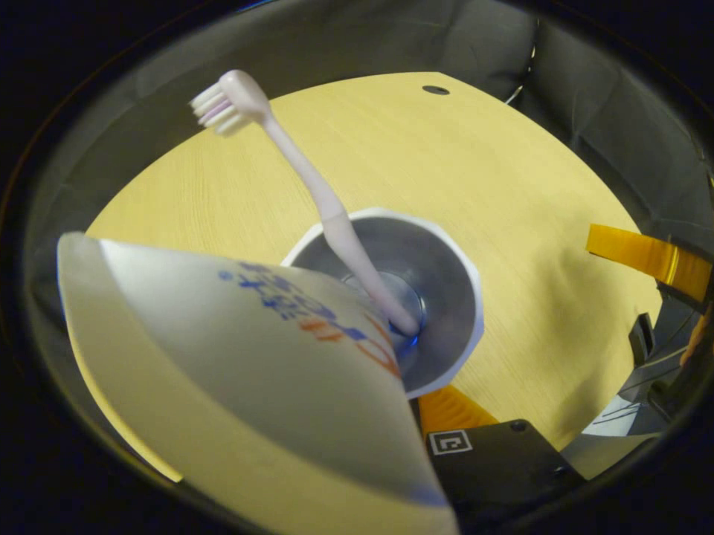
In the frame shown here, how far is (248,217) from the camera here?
9.38 inches

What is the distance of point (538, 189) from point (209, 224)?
0.42m

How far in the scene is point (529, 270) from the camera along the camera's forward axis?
19.3 centimetres

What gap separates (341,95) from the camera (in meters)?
0.32

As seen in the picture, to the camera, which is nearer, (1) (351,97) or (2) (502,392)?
(2) (502,392)

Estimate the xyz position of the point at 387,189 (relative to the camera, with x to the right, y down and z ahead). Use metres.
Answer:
(0.030, -0.093, 0.235)

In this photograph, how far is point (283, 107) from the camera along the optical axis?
32.2cm

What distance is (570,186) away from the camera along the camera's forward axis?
0.732 ft

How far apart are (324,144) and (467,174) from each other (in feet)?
0.61

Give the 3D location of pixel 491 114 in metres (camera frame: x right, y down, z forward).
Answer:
(0.231, -0.320, 0.285)

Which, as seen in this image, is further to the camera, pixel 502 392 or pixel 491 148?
pixel 491 148

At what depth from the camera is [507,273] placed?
0.19m

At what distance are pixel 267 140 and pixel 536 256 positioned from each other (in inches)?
15.55

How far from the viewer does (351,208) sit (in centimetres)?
23.0

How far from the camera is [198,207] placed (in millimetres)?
254

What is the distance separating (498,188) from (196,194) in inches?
15.67

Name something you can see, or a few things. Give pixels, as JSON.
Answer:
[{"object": "toothbrush", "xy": [323, 201]}, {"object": "toothpaste tube", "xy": [240, 357]}]

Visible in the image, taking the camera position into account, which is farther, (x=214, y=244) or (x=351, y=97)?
(x=351, y=97)
